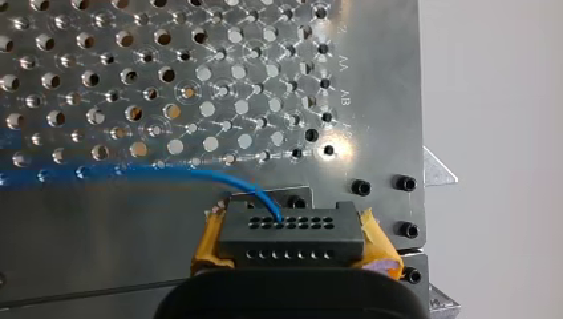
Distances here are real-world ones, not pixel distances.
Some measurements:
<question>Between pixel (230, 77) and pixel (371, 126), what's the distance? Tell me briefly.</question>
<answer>roughly 9.0cm</answer>
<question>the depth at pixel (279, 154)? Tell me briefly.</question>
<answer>Pixel (279, 154) sits about 23.9cm away.</answer>
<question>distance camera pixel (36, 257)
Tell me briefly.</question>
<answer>22.1cm, roughly.</answer>
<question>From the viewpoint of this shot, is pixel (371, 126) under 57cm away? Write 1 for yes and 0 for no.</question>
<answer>1</answer>
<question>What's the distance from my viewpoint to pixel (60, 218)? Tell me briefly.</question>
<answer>Maybe 22.1cm.</answer>
